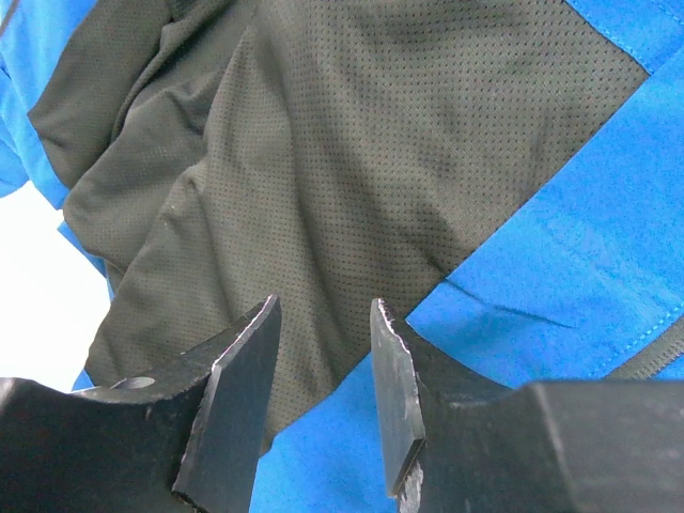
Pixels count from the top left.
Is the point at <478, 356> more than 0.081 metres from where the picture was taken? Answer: yes
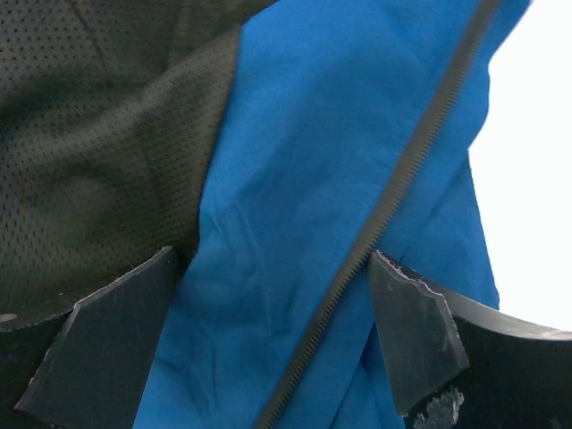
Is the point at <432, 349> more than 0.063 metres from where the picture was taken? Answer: yes
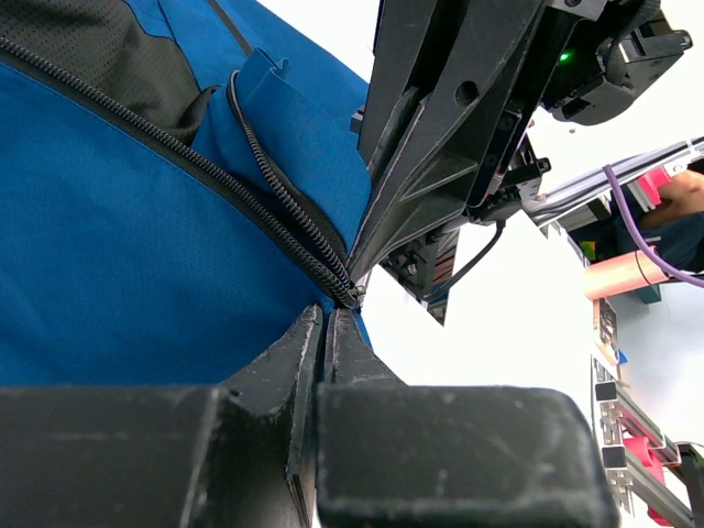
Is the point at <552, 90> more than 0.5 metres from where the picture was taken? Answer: no
